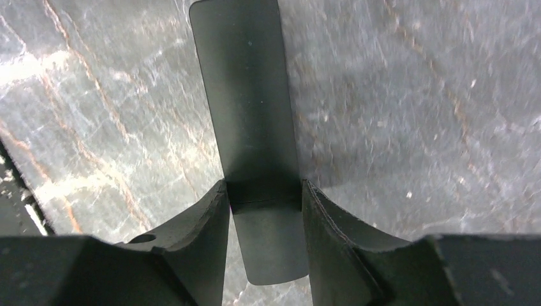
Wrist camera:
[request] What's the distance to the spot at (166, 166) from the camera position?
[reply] 15.5 cm, roughly.
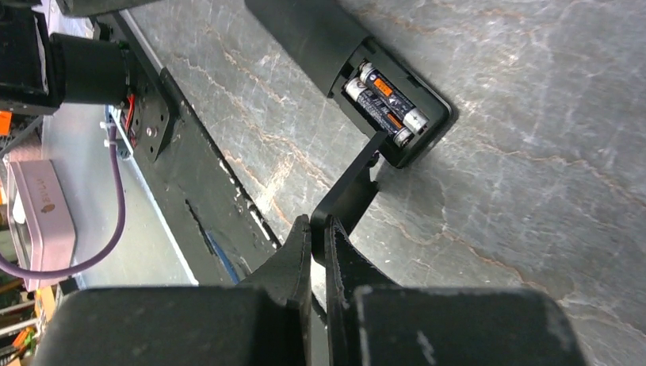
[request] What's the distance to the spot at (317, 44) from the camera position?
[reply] 18.2 cm, roughly.
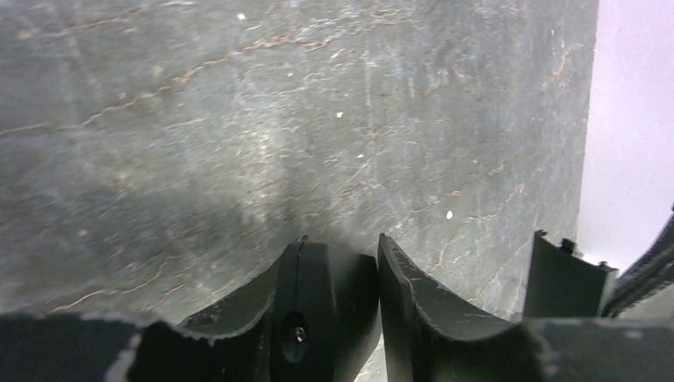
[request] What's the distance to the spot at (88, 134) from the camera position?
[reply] 11.2 cm, roughly.
